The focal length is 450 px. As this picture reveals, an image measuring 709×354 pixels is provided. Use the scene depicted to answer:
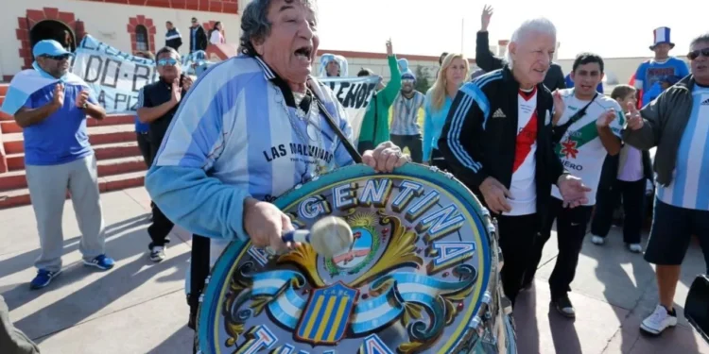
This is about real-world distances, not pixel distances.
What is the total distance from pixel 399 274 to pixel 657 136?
2.55 metres

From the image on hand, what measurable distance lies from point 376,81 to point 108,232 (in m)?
3.96

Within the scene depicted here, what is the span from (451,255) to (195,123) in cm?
82

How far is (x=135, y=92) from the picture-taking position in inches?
292

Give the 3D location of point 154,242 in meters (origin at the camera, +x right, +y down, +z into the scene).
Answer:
(-1.93, 0.63, 4.38)

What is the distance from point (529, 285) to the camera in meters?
3.74

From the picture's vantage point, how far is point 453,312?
3.72ft

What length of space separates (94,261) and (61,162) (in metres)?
0.94

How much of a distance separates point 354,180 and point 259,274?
1.41 ft

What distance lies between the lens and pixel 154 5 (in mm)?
14180

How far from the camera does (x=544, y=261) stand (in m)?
4.31

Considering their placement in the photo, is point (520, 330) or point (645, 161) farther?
point (645, 161)

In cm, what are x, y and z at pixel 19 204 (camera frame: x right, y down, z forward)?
(-445, 36, 604)

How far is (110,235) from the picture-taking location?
195 inches

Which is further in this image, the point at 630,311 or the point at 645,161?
the point at 645,161

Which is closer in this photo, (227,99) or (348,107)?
(227,99)

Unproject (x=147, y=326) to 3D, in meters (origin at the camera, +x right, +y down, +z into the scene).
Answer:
(-1.46, 1.05, 3.21)

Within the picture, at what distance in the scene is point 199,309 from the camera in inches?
50.1

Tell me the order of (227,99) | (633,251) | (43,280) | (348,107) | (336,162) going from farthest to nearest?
1. (348,107)
2. (633,251)
3. (43,280)
4. (336,162)
5. (227,99)

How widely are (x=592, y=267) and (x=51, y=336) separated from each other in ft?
14.4

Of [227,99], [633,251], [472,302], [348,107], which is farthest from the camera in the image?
[348,107]

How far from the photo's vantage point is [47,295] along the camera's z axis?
3.59 meters

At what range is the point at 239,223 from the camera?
3.89ft
